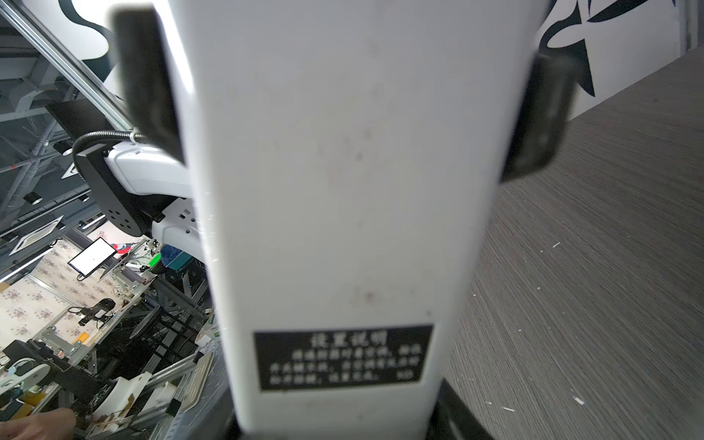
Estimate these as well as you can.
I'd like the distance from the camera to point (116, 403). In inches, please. 29.2 inches
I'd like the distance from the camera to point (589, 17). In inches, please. 17.8 inches
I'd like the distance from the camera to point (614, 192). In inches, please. 12.9 inches
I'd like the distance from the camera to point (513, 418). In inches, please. 9.4 inches
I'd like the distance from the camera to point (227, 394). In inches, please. 2.4 inches
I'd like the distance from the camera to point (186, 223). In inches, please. 13.8 inches
